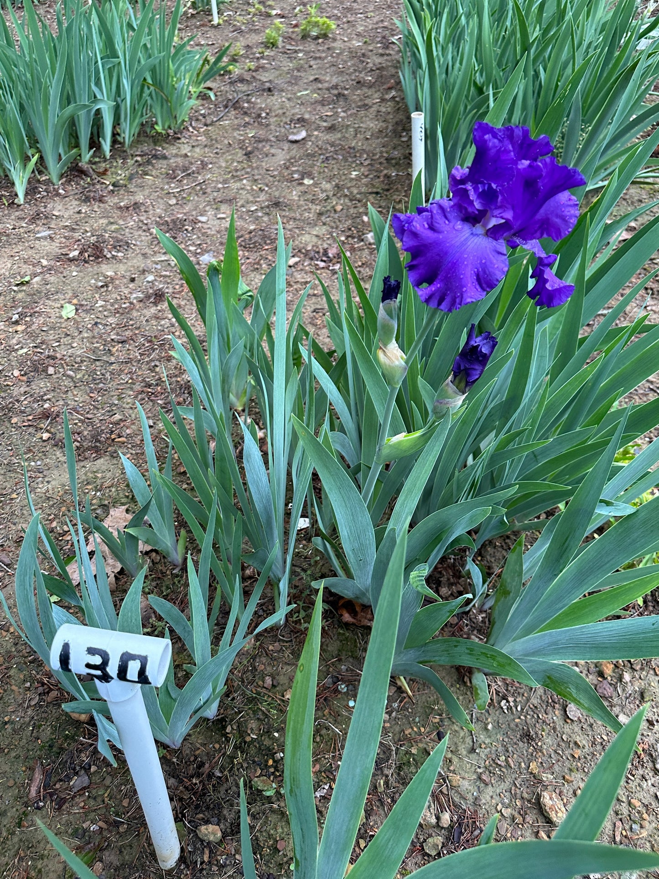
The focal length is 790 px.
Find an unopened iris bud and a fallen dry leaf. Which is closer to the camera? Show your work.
Unopened iris bud: at (388, 311), depth ~ 61.1 cm
Fallen dry leaf: at (108, 558), depth ~ 95.2 cm
Compare the depths: 61.1 < 95.2
Closer: unopened iris bud
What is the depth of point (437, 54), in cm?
136.8
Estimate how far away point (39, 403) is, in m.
1.173
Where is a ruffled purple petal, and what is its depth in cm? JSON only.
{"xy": [449, 256], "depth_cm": 53.9}
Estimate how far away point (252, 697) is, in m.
0.792
